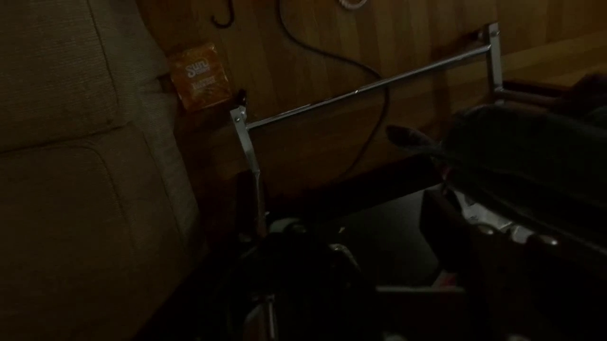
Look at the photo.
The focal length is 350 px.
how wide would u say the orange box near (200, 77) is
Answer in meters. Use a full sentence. The breadth of the orange box near (200, 77) is about 0.143 m.
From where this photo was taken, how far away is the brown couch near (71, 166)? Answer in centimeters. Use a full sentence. The brown couch near (71, 166) sits 50.7 cm from the camera.
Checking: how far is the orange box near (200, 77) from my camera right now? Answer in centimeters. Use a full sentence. The orange box near (200, 77) lies at roughly 93.5 cm from the camera.
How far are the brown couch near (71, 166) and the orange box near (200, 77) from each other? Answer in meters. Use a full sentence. The segment joining the brown couch near (71, 166) and the orange box near (200, 77) has a length of 0.496 m.
